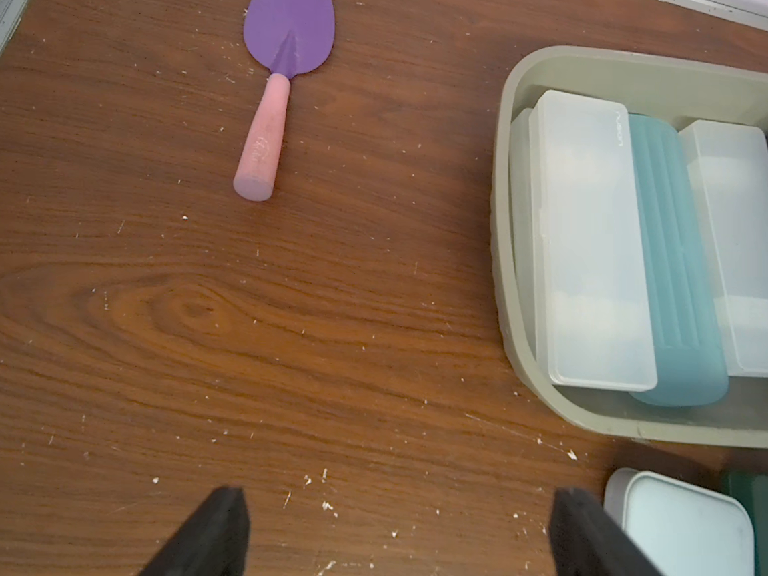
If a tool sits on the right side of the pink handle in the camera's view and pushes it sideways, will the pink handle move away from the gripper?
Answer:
yes
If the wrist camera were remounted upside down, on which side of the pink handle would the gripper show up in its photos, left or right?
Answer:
left
